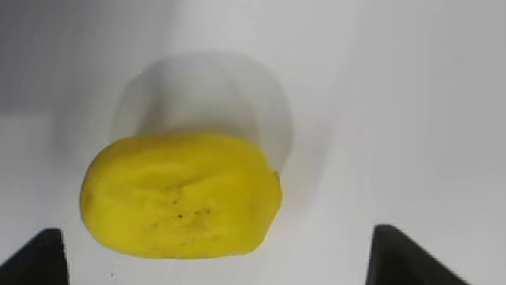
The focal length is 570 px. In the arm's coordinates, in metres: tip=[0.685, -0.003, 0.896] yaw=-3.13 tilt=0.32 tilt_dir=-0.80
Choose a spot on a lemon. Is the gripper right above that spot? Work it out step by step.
Lemon: pixel (182, 194)
Spot straight below the gripper: (257, 182)
Gap right in the image: about -0.022 m
Gap up in the image: about -0.002 m
Image right, in the arm's axes = (cos(yaw), sin(yaw)) = (cos(-3.13), sin(-3.13)) = (-1.000, -0.012)
Image up, in the arm's axes = (-sin(yaw), cos(yaw)) = (0.012, -1.000)
Move = gap right * image right + gap up * image up = -0.022 * (-1.000, -0.012) + (-0.002) * (0.012, -1.000) = (0.022, 0.002) m
Target = tip + move = (0.685, -0.003) + (0.022, 0.002) = (0.707, -0.001) m
Distance to move = sqrt(0.022^2 + 0.002^2) = 0.022 m
Lined up (within 0.02 m)? 0.022 >= 0.02, so no
